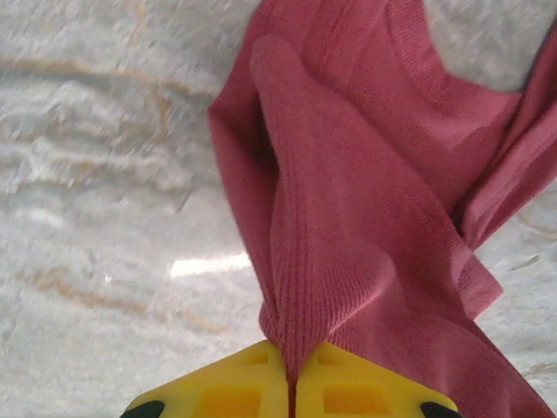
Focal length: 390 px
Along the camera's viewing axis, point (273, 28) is 189 mm out.
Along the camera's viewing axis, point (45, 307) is 224 mm out.
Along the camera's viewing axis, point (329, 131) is 198 mm out.
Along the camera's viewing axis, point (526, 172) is 242 mm out.
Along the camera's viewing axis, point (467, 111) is 220 mm out.
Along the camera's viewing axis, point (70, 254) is 215 mm out.
